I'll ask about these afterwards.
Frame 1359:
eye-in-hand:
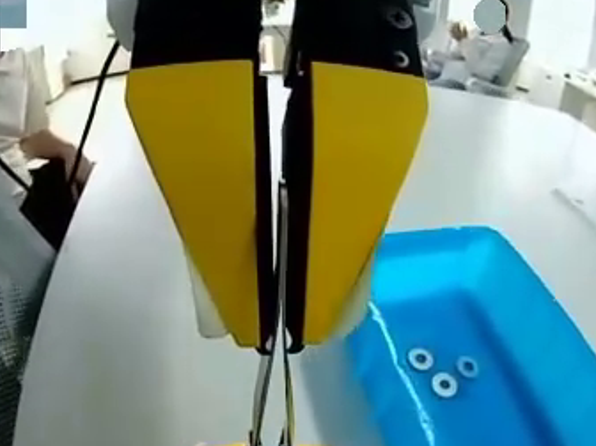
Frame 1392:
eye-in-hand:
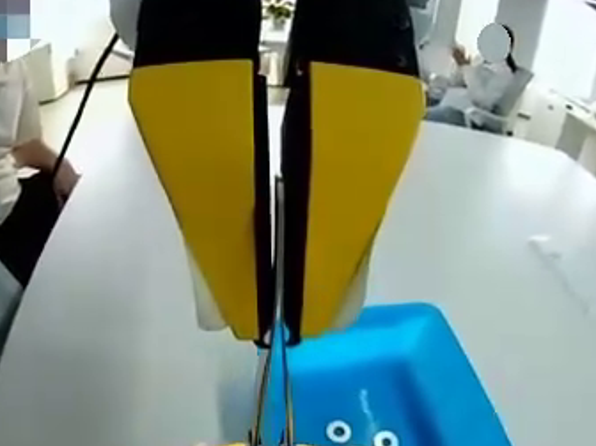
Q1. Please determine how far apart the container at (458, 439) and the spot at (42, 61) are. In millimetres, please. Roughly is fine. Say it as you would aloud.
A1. Four thousand two hundred twenty-nine millimetres

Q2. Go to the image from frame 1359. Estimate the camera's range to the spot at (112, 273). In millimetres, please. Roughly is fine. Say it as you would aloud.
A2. Two hundred forty-seven millimetres

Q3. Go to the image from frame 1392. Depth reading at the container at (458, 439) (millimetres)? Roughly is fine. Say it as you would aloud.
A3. One hundred eighty-three millimetres

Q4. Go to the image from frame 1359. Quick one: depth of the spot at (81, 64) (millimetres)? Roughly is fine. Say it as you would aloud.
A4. Three thousand five hundred sixty-one millimetres

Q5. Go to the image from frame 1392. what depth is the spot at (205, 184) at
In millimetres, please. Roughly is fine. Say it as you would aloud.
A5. Fifty-six millimetres

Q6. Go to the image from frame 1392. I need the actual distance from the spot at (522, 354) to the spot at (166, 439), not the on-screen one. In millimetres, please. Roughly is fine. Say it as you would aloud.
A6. Two hundred eighty-eight millimetres

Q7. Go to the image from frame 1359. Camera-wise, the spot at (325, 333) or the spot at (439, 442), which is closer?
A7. The spot at (325, 333)

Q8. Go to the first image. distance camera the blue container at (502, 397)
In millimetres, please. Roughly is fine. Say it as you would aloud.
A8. One hundred seventy-nine millimetres

